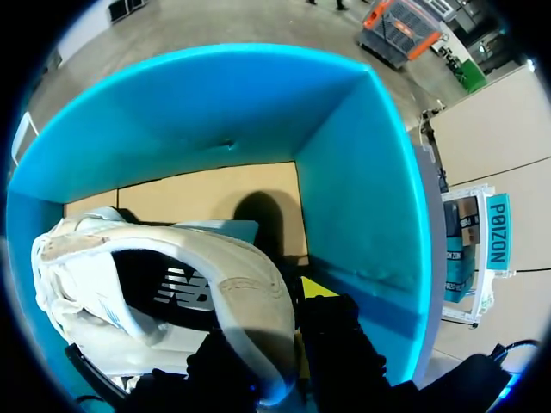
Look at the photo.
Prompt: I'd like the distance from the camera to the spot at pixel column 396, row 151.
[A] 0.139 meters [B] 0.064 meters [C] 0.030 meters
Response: [B]

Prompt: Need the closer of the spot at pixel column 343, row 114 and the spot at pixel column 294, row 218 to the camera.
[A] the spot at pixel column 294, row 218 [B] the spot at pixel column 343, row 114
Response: [B]

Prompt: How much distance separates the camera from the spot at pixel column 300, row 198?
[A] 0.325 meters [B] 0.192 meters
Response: [B]

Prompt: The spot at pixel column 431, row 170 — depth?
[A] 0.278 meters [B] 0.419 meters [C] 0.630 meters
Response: [A]

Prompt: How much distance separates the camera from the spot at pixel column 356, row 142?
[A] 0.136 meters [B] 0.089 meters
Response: [B]

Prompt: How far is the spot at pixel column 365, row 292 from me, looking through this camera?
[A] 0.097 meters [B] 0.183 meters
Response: [A]

